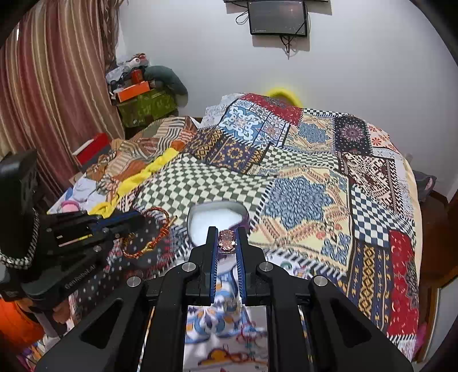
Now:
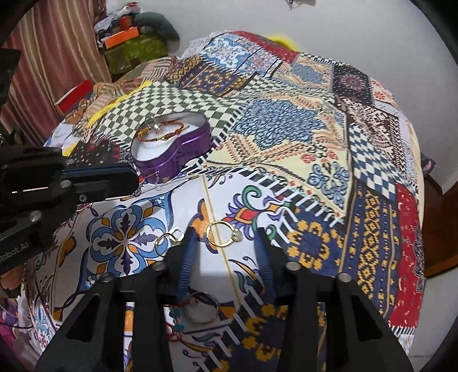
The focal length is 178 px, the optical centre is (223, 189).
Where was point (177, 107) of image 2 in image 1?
[212, 189]
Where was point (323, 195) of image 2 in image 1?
[331, 259]
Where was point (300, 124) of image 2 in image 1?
[313, 202]
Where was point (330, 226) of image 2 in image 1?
[337, 279]
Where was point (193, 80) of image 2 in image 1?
[217, 155]
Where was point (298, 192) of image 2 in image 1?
[315, 261]
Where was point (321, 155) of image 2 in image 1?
[330, 230]
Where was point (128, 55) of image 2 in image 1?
[141, 110]
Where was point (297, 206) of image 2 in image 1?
[314, 271]
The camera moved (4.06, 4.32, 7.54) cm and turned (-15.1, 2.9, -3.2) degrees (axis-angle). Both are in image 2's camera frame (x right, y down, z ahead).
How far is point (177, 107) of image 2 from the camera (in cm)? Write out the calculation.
Match in image 1: (212, 189)
Lens distortion: too large to triangulate
Estimated depth ≈ 26.8 cm
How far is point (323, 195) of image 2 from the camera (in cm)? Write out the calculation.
Match in image 1: (331, 259)
Lens distortion: too large to triangulate
Estimated depth ≈ 14.6 cm
